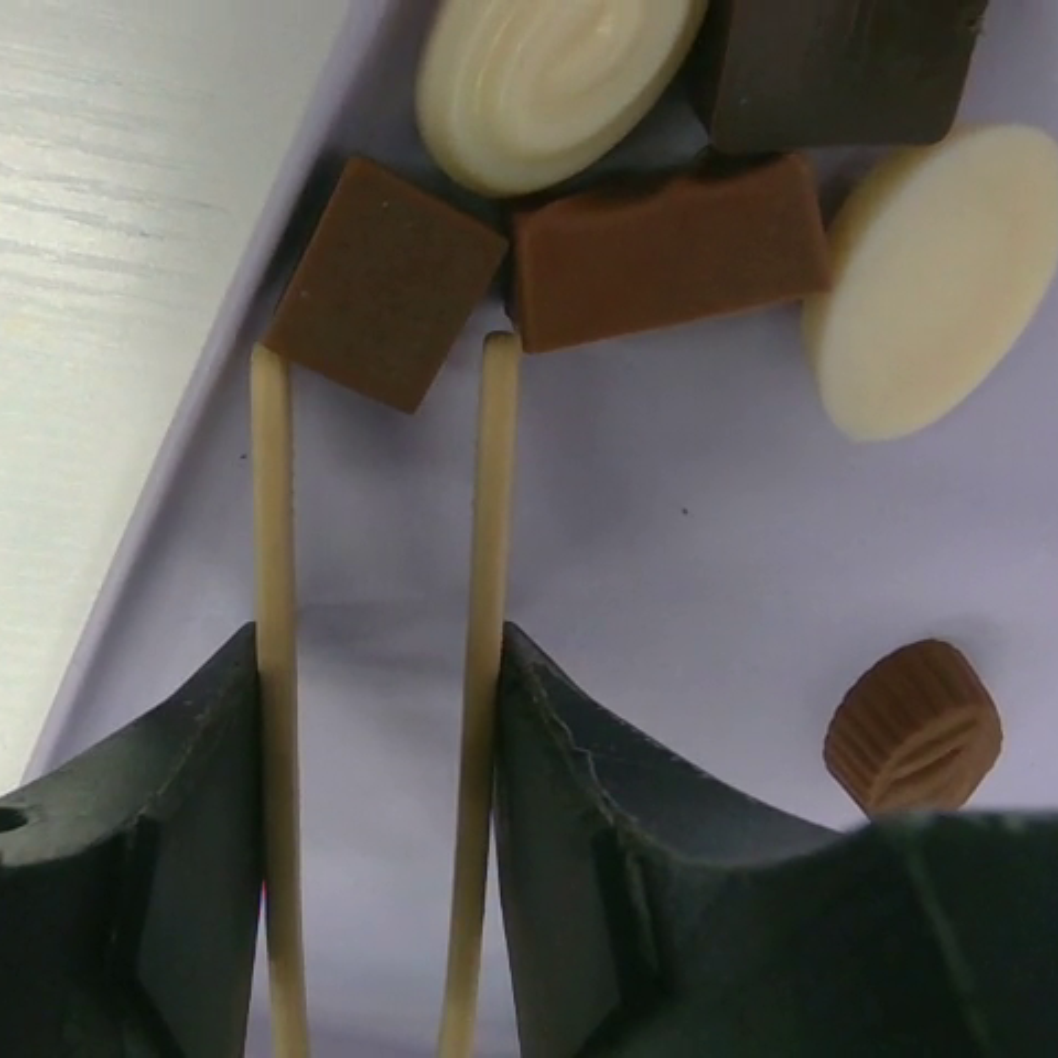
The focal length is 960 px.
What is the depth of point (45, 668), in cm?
15.8
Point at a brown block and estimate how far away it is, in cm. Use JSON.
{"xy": [684, 247], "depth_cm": 10.8}
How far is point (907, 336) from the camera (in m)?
0.116
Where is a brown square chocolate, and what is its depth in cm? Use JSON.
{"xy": [391, 281], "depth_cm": 11.3}
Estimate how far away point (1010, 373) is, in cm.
13.8
